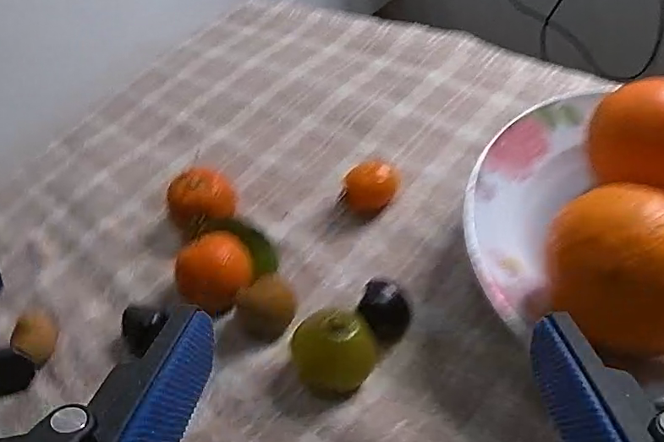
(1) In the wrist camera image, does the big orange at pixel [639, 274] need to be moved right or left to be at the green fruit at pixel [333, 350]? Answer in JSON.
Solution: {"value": "left"}
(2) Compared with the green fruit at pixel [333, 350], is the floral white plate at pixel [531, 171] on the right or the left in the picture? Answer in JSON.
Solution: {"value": "right"}
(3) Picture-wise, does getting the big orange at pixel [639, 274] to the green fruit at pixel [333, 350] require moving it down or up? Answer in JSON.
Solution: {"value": "down"}
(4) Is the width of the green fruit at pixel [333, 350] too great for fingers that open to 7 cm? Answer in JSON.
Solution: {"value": false}
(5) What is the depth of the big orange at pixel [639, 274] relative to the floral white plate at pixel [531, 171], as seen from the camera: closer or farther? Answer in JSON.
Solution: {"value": "closer"}
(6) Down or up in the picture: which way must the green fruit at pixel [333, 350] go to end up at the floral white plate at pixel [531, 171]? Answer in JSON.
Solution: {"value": "up"}
